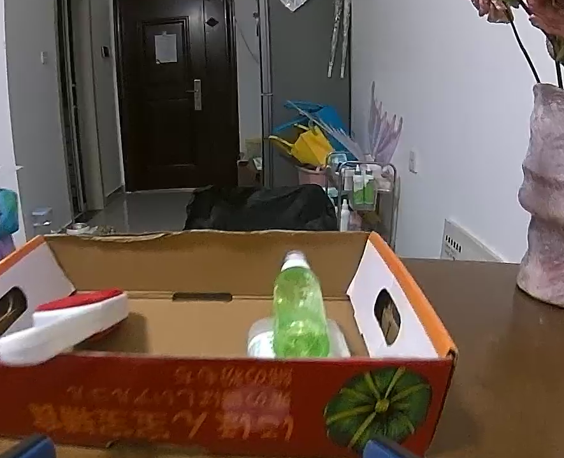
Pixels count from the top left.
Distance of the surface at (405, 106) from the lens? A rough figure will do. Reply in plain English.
In camera coordinates, the surface at (405, 106) has a depth of 6 feet.
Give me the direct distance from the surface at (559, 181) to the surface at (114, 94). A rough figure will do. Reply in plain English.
distance from the surface at (559, 181) to the surface at (114, 94) is roughly 15 feet
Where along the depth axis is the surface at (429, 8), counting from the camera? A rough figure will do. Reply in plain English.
Along the camera's viewing axis, the surface at (429, 8) is 5 feet out.
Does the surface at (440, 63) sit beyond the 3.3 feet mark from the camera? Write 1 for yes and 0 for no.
1
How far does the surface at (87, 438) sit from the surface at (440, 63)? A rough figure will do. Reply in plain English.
The straight-line distance between the surface at (440, 63) and the surface at (87, 438) is 5 feet.
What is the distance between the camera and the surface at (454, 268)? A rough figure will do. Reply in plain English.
The distance from the camera to the surface at (454, 268) is 2 feet.
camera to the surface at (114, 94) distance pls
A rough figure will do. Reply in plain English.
From the viewpoint of this photo, the surface at (114, 94) is 15 feet away.
